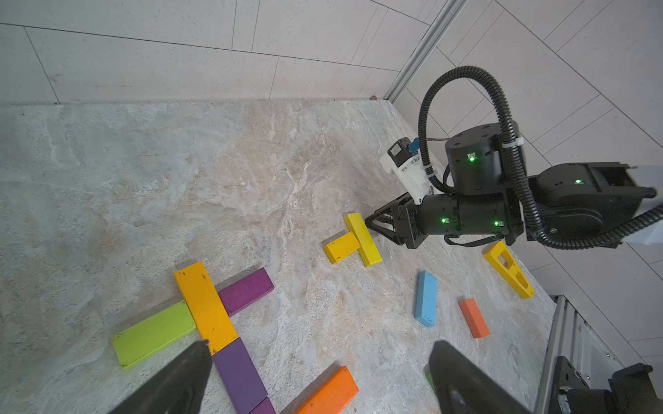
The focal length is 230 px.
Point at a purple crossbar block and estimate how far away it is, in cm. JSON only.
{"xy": [252, 286], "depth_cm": 26.8}
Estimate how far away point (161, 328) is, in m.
0.215
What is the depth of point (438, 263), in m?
0.452
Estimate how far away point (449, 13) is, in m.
0.592
